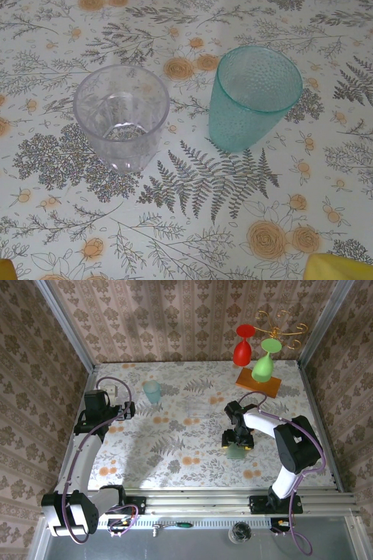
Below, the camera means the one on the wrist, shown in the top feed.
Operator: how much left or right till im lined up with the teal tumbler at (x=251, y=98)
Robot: Estimate: 104 mm to the right.
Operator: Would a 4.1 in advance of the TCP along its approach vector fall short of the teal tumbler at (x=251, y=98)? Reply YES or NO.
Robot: YES.
